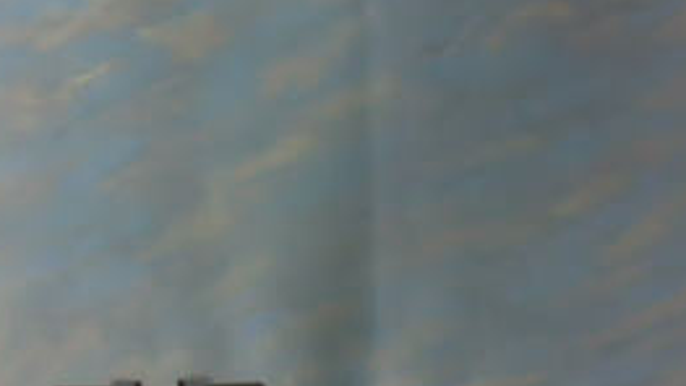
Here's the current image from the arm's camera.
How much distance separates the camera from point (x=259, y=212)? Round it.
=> 31 centimeters
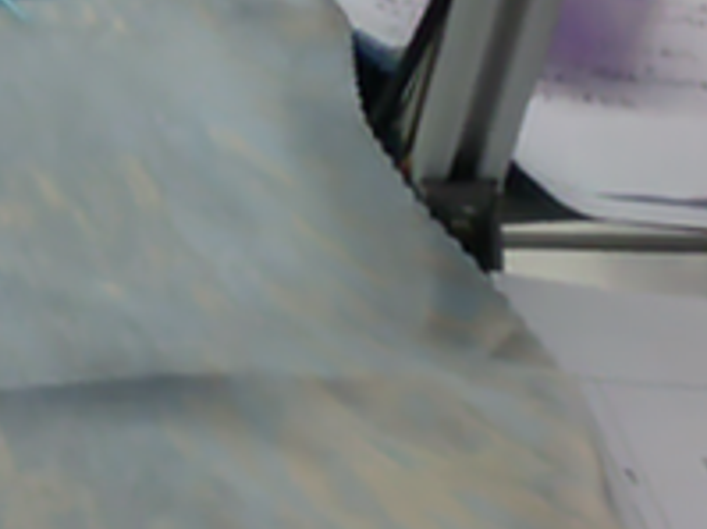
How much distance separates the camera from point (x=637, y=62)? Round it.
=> 70 centimeters
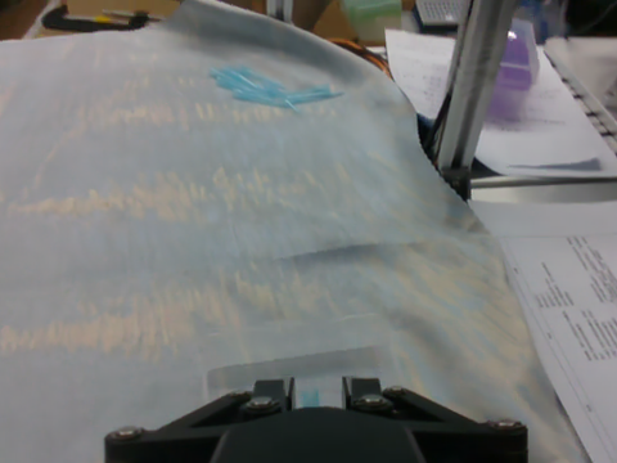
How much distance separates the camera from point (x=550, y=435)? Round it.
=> 37 centimeters
